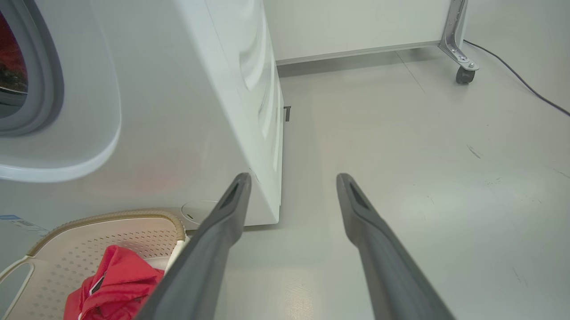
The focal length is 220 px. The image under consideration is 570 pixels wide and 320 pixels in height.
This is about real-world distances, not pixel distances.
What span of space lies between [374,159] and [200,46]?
41.8 cm

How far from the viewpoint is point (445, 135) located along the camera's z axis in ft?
1.626

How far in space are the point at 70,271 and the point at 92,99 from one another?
308 millimetres

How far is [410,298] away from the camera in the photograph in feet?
0.175

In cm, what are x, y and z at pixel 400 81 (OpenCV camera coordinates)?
(35.5, -29.3, 66.2)

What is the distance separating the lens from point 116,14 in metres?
0.149

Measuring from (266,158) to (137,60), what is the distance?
0.209 meters

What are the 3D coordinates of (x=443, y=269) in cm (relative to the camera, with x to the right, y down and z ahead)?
(23.8, 13.8, 31.8)

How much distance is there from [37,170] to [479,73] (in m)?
1.032

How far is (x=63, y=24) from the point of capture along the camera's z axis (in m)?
0.164

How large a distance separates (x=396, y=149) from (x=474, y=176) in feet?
0.501

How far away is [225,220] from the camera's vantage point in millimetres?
81

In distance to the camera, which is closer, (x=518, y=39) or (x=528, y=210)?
(x=528, y=210)

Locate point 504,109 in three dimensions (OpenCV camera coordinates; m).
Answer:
(0.545, -0.167, 0.517)

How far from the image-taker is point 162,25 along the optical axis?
156 mm

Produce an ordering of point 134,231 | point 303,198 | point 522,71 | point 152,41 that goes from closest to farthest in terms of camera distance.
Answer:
point 152,41 → point 134,231 → point 303,198 → point 522,71

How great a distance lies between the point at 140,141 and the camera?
0.237 metres

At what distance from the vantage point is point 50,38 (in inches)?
6.74

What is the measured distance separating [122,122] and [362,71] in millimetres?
741

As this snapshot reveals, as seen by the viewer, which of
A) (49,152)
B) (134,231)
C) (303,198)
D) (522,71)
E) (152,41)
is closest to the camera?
(152,41)

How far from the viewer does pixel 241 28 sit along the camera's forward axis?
0.923 feet

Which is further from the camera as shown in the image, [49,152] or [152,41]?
[49,152]

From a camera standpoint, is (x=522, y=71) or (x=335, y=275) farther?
(x=522, y=71)
